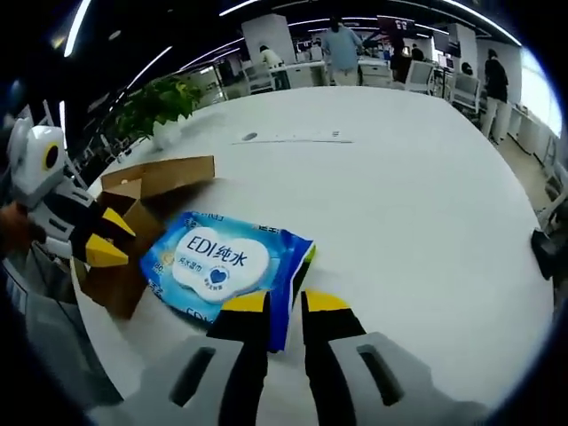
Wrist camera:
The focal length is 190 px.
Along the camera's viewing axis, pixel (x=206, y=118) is 77.8 cm out.
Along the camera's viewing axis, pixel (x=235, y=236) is 18.3 cm out.
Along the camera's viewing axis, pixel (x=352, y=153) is 30.4 cm out.
